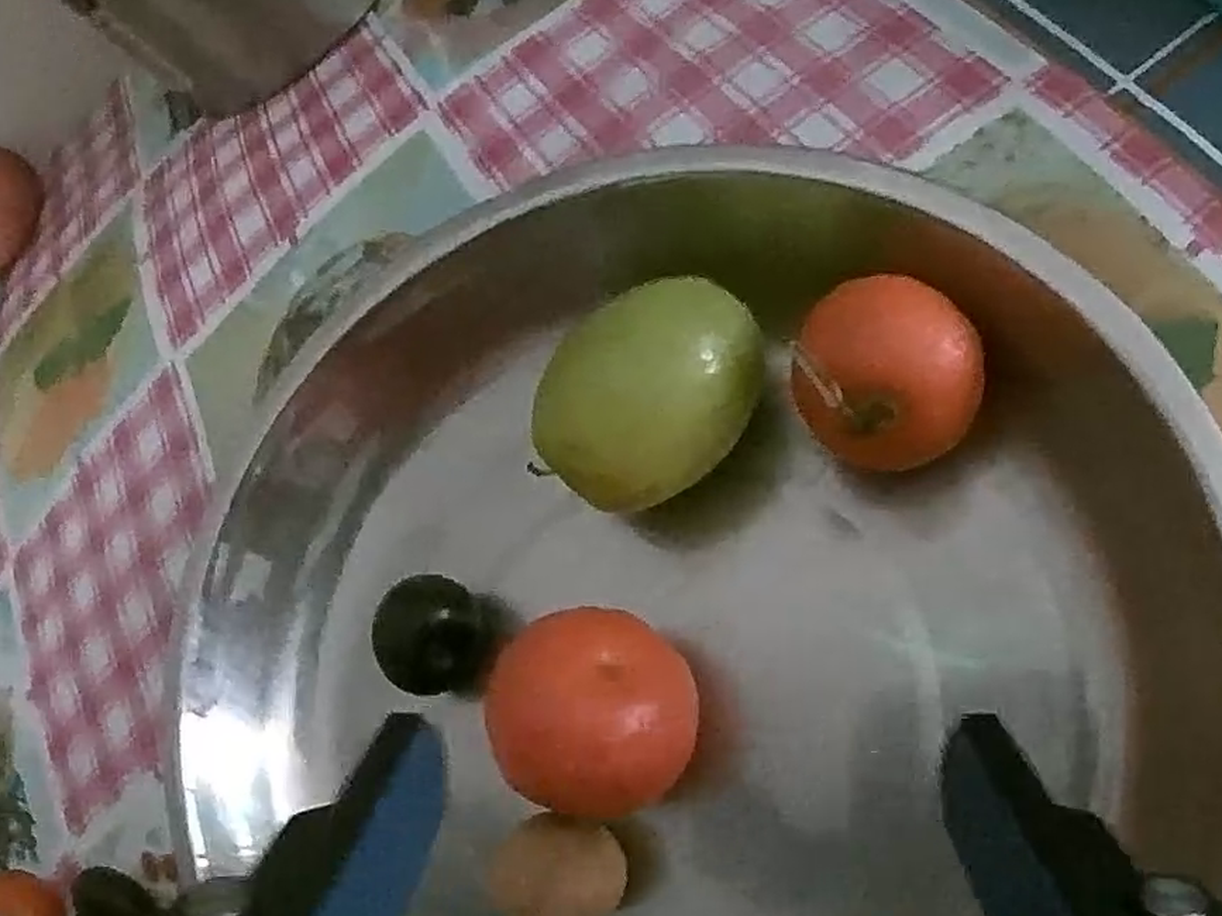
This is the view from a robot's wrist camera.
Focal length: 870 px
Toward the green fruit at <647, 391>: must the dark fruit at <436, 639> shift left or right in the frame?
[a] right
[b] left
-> [a] right
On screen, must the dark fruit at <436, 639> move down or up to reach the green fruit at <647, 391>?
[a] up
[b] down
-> [a] up
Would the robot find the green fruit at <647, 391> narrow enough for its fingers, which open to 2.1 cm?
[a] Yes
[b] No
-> [b] No
